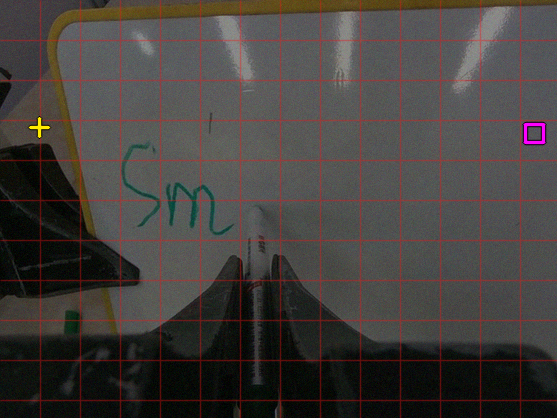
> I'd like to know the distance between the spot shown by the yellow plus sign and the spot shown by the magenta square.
About 61.5cm.
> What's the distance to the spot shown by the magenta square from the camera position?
About 15.1cm.
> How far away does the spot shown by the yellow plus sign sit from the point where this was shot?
About 55.0cm.
